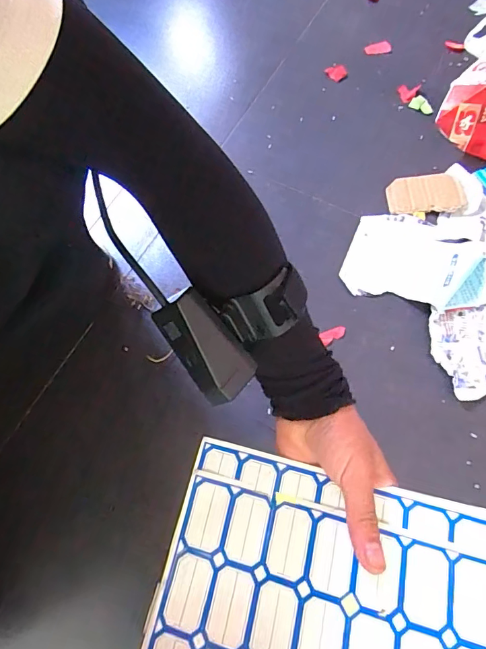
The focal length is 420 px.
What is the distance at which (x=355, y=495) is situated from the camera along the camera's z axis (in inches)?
10.73

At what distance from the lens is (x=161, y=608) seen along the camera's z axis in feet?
0.99

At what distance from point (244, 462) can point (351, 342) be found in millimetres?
238

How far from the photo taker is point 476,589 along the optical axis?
0.890 ft

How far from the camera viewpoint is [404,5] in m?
0.67

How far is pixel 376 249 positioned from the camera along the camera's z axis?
0.52 m

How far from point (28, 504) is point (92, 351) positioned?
16.5cm

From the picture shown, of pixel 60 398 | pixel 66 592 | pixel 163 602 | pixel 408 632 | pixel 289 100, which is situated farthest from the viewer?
pixel 289 100

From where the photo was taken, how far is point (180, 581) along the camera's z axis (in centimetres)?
30.1

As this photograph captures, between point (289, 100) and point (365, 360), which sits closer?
point (365, 360)

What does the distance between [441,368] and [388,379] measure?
0.193 ft

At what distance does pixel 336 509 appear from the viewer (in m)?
0.30

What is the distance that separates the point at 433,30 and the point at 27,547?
3.020ft

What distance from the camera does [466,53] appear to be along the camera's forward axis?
575 millimetres

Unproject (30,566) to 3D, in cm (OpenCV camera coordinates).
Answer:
(-20.7, 22.9, 47.5)

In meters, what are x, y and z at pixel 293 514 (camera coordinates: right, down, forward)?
(0.036, 0.120, 0.302)

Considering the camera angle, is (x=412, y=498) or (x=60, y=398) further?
(x=60, y=398)

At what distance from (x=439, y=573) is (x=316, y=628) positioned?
80 mm

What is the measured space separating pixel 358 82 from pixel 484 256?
0.36 metres

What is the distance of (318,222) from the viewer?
1.812 ft

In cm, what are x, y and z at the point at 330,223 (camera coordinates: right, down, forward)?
(12.3, -14.4, 55.1)

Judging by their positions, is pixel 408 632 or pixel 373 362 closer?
pixel 408 632

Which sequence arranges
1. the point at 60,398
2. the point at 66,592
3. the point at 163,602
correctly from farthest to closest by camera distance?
1. the point at 60,398
2. the point at 66,592
3. the point at 163,602
